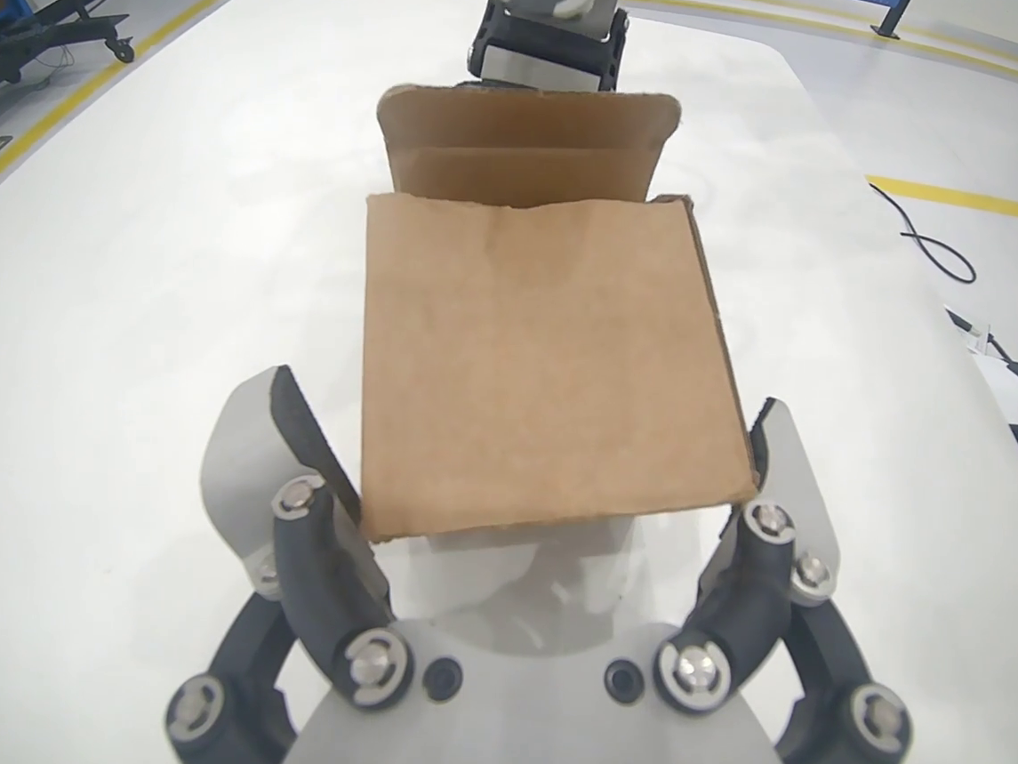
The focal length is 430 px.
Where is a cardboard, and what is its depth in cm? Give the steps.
Location: (549, 371)
Endpoints: (521, 90), (561, 522)
Size in the image = √((561 - 521)² + (522 - 90)²) = 434 px
Physical size ≈ 10.0 cm
Depth = focal length · physical size / size in the image = 430 · 10.0 / 434 = 9.9 cm
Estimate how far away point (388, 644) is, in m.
0.060
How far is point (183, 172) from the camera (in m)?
0.249
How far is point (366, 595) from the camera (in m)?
0.072
